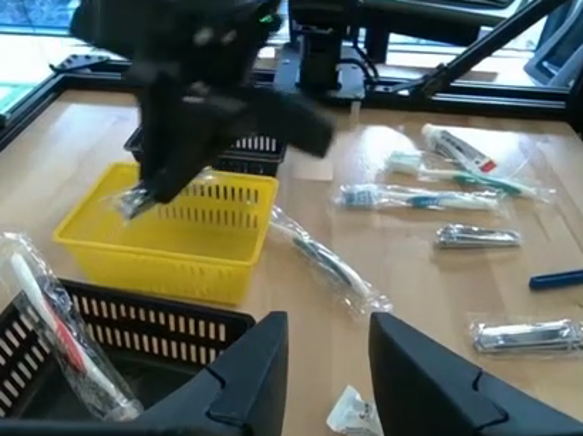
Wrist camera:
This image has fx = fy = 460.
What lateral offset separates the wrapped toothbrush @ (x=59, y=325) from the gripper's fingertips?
Left by 14.8 centimeters.

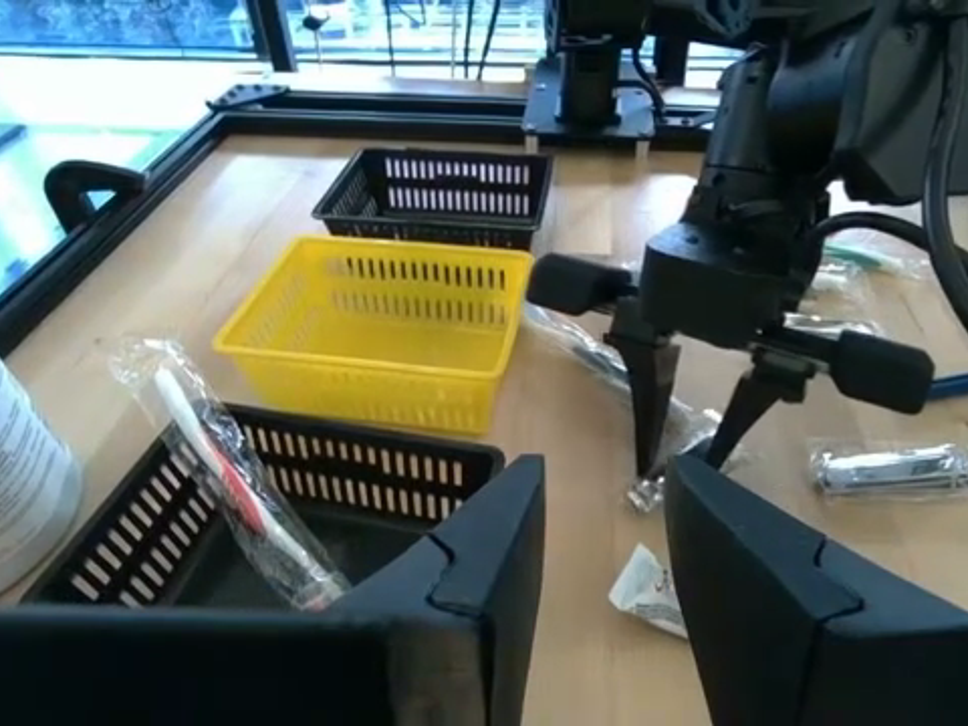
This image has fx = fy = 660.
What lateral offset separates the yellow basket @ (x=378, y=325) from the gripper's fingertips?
Left by 11.9 centimeters.

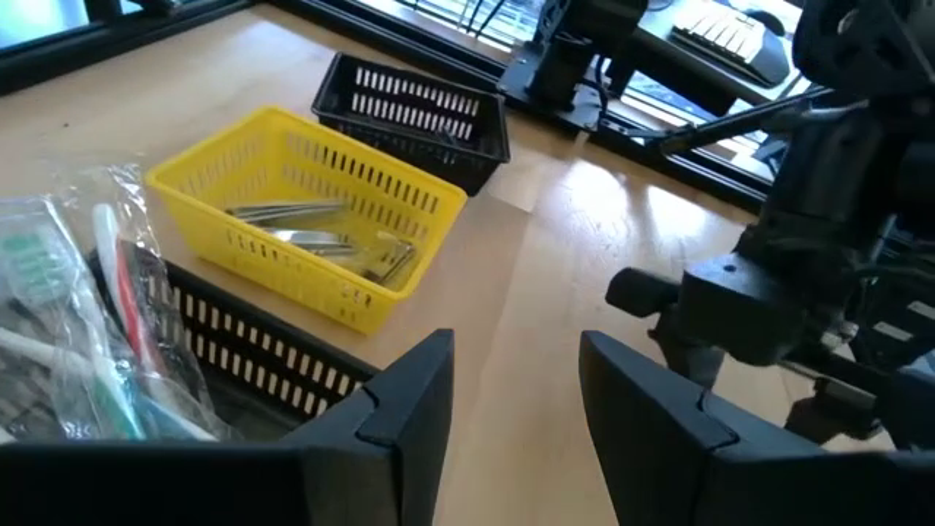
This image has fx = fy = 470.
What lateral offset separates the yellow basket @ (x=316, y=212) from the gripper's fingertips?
Left by 11.8 centimeters.

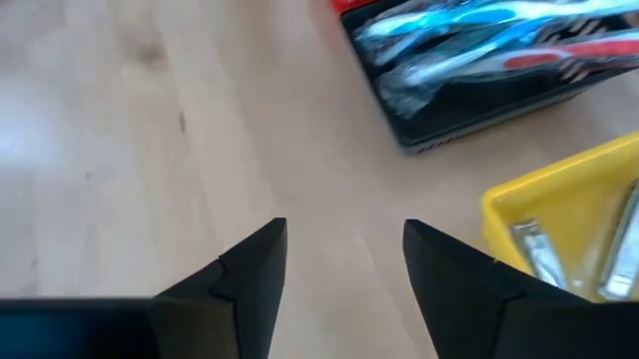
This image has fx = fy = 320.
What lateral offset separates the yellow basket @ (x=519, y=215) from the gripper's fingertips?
Right by 11.9 centimeters.

